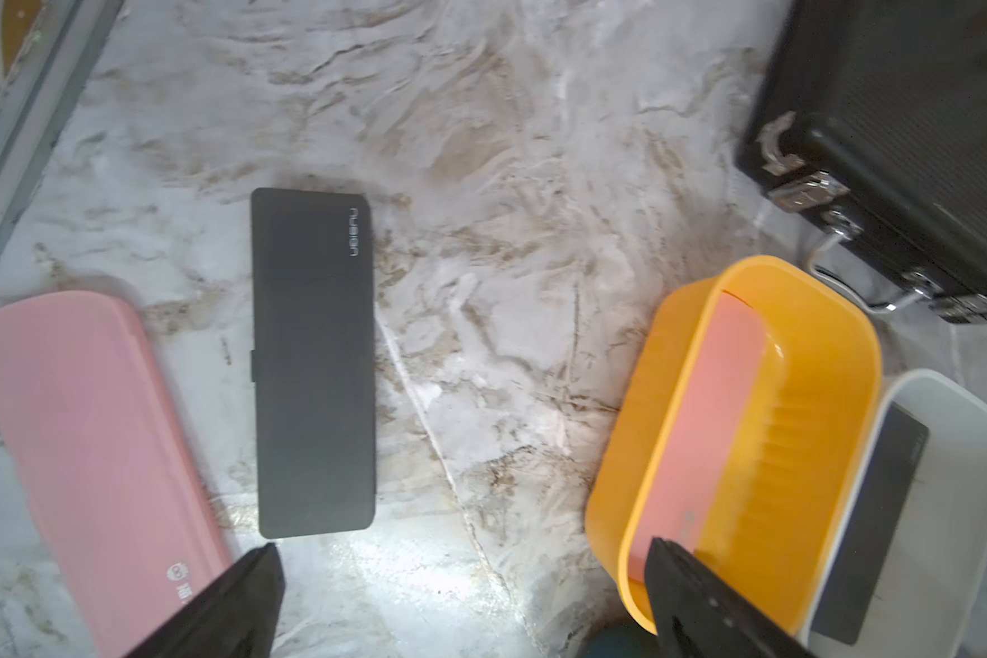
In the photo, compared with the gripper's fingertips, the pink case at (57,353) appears higher.
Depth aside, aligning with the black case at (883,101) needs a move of 295 mm right and 115 mm up.
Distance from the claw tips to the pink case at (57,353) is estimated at 257 mm.
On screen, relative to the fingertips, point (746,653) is lower.
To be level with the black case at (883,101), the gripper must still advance 248 mm.
